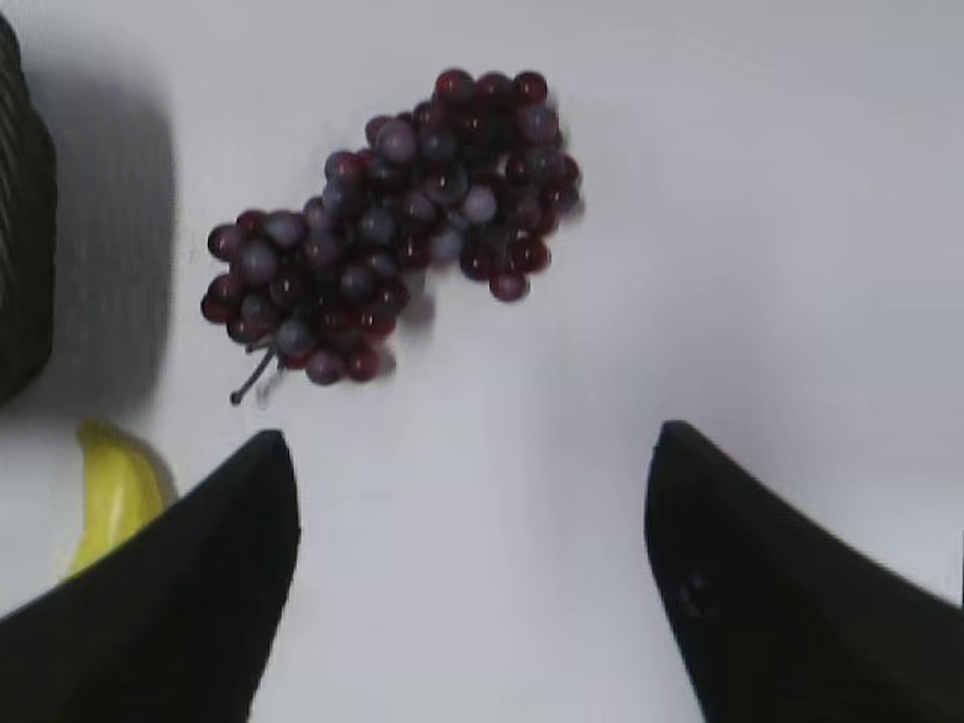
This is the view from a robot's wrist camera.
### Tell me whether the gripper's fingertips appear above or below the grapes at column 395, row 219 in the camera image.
Below.

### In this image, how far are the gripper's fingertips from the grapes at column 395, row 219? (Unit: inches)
7.6 inches.

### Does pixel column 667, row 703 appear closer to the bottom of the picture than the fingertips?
Yes.

